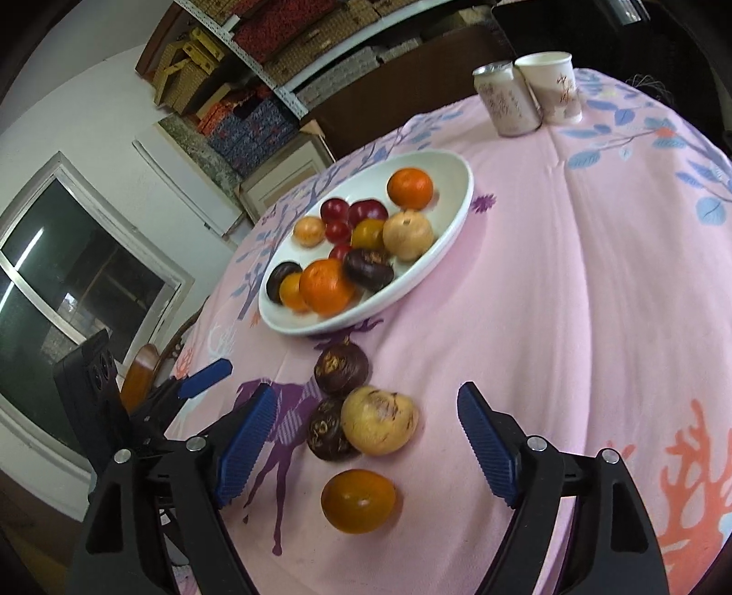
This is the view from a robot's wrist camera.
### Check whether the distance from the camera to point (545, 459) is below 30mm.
no

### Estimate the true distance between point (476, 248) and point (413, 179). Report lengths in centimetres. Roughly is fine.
9cm

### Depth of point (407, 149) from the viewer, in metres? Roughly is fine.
0.41m

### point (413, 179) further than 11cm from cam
yes

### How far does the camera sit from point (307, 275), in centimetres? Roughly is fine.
22cm

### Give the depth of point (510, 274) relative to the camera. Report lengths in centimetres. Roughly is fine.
17cm

